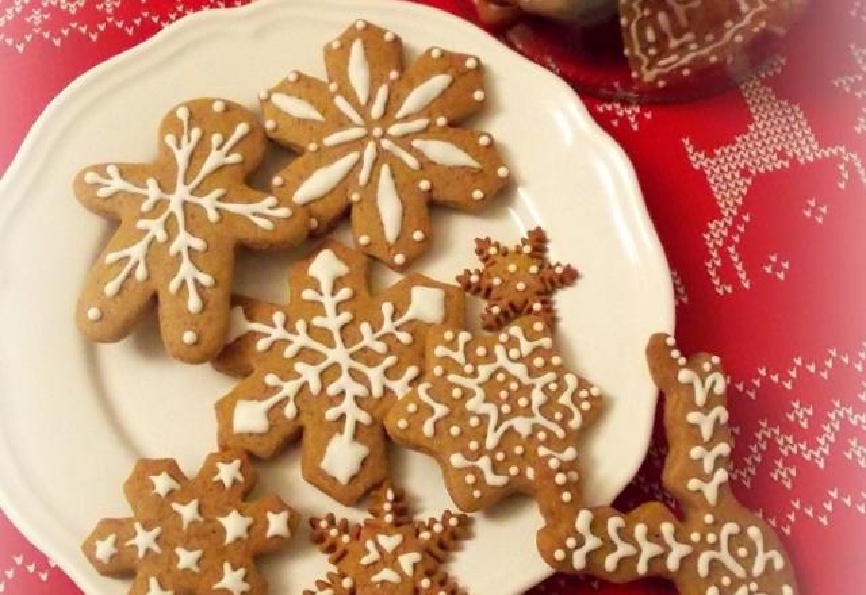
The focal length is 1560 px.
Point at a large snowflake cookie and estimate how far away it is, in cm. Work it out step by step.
Position in the image: (180, 229)
Edge pixels: (118, 340), (240, 107)
Apparent span = √((240 − 118)² + (340 − 107)²) = 263 px
Actual span ≈ 9.0 cm
Depth = focal length × actual span / apparent span = 1560 × 9.0 / 263 = 53.4 cm
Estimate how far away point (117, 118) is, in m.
0.559
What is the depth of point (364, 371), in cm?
52.4
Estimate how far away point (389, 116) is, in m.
0.563
